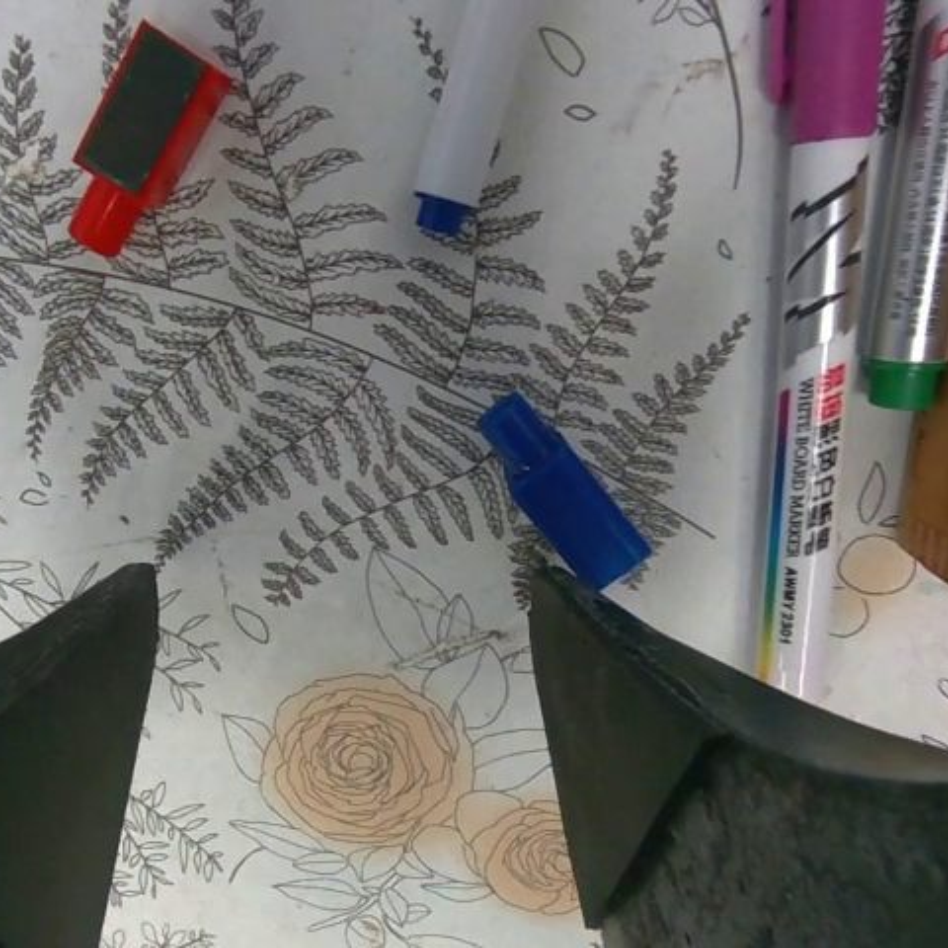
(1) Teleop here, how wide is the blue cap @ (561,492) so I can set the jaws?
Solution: Approximately 1.3 centimeters
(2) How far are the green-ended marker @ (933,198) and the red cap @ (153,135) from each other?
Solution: Approximately 11.2 centimeters
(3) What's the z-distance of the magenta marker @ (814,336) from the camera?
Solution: Approximately 12.7 centimeters
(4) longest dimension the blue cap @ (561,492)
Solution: Approximately 3.6 centimeters
